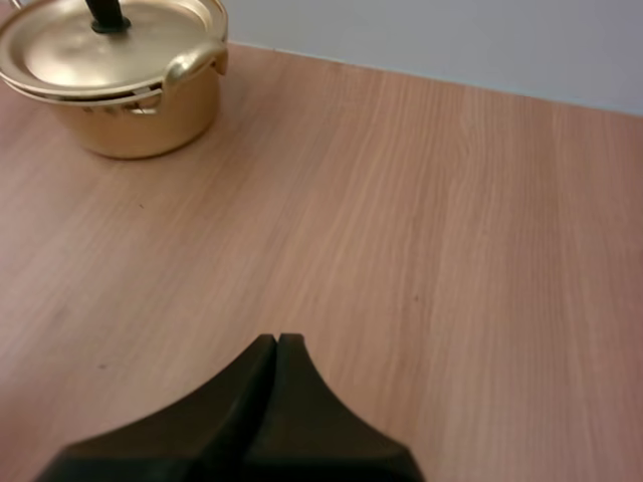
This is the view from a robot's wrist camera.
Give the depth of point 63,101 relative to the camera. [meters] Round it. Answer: 0.25m.
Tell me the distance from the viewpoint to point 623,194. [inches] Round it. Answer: 12in.
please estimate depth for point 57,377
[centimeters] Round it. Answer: 22cm.
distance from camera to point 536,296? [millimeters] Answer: 255mm.
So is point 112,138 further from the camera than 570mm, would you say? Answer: No.
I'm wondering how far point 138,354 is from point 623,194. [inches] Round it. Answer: 15in.
